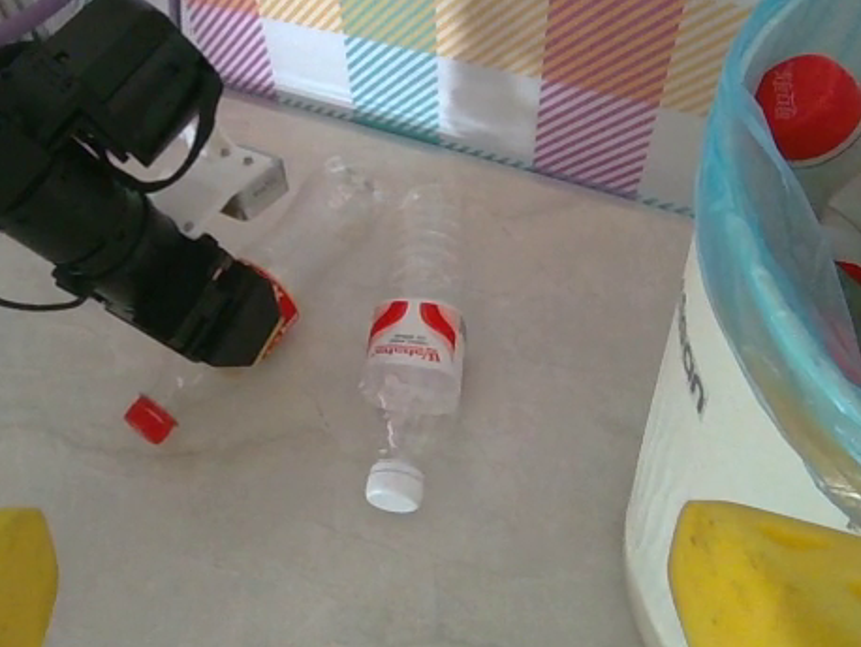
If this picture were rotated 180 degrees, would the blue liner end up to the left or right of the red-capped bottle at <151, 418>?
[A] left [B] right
A
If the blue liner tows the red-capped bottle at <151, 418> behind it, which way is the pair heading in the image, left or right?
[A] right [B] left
A
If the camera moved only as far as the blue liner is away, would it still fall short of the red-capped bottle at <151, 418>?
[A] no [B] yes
B
